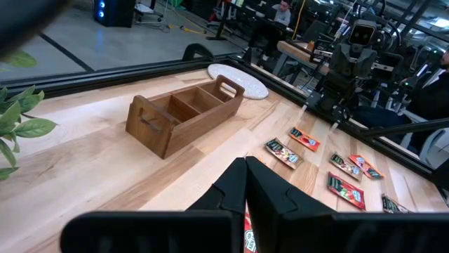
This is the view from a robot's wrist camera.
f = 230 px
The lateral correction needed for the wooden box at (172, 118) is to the left.
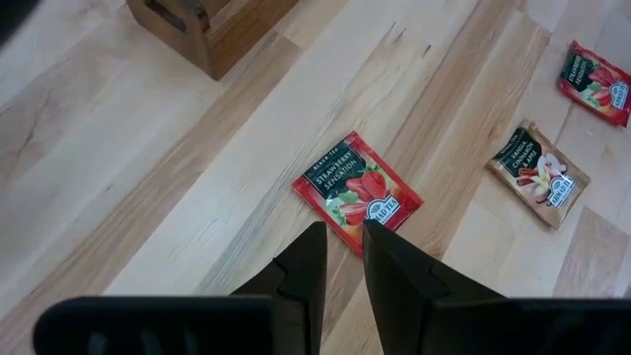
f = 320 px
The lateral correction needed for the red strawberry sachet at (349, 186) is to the right.
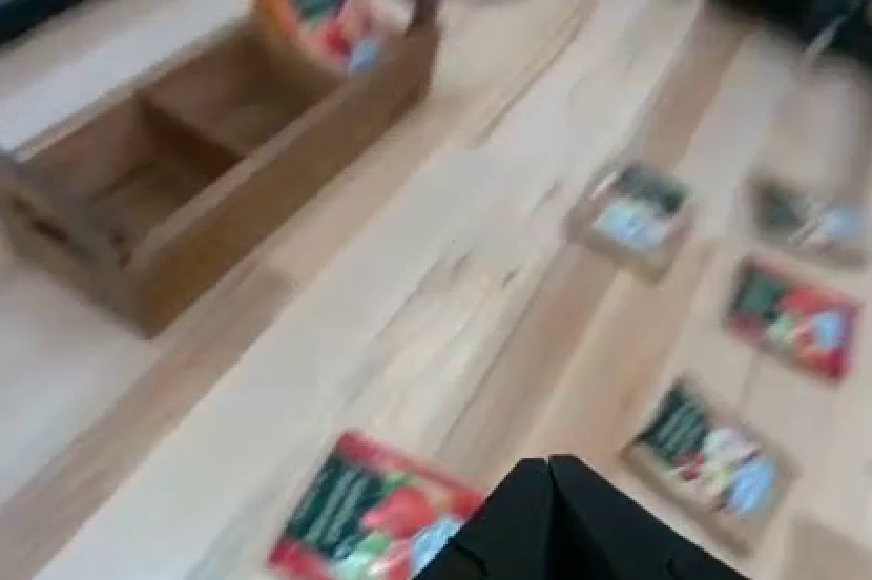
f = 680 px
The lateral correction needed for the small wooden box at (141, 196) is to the left.
